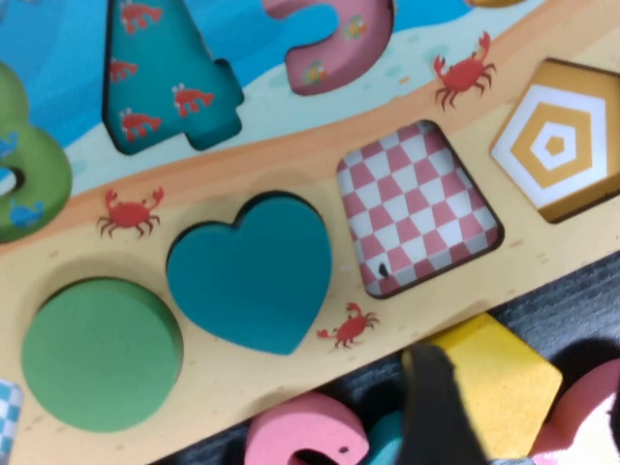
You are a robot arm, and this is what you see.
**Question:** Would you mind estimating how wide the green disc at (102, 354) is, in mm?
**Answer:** That'd be about 33 mm.

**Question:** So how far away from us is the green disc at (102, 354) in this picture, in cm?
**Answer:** Roughly 13.0 cm from the viewpoint.

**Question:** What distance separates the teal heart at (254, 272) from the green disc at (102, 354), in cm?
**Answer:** My estimate is 3.8 cm.

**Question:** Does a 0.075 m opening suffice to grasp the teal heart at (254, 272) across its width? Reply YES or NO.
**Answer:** YES

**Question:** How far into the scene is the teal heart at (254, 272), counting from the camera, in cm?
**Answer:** Around 12.8 cm.

